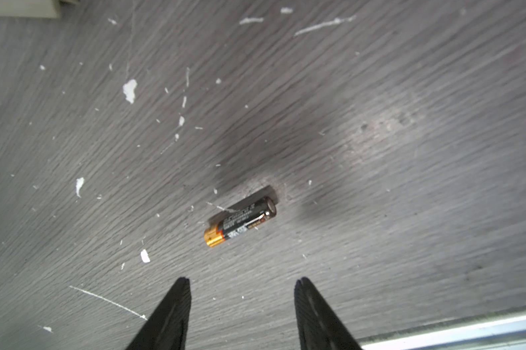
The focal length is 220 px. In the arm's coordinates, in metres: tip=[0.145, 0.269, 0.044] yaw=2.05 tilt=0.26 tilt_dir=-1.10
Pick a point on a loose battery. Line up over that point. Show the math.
Loose battery: pixel (239, 221)
Spot straight below the gripper: (257, 228)
Offset right in the image: about -0.009 m
Offset up in the image: about 0.006 m
Image right, in the arm's axes = (cos(yaw), sin(yaw)) = (cos(2.05), sin(2.05)) = (-0.461, 0.887)
Image up, in the arm's axes = (-sin(yaw), cos(yaw)) = (-0.887, -0.461)
Move = offset right * image right + offset up * image up = -0.009 * (-0.461, 0.887) + 0.006 * (-0.887, -0.461) = (-0.001, -0.011) m
Goal = tip + move = (0.145, 0.269) + (-0.001, -0.011) = (0.144, 0.258) m
Length of the move = sqrt((-0.001)^2 + (-0.011)^2) = 0.011 m
Lined up before the move (within 0.02 m)? 0.011 < 0.02, so yes
